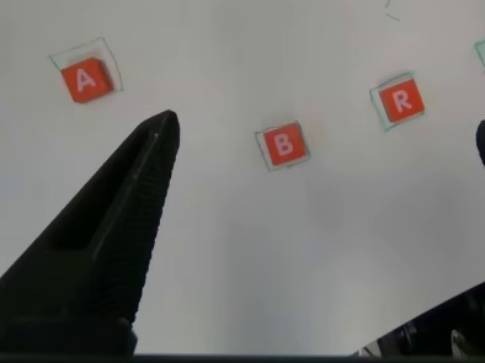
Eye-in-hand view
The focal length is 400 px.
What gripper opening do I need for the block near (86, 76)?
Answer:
34 mm.
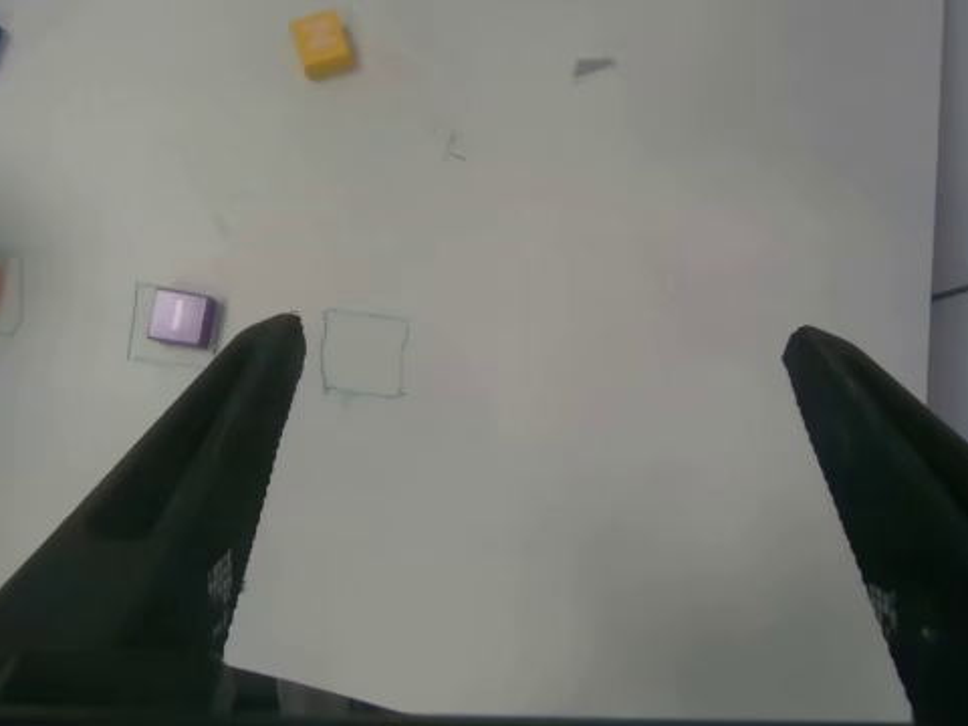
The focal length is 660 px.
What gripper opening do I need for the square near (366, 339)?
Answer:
46 mm.
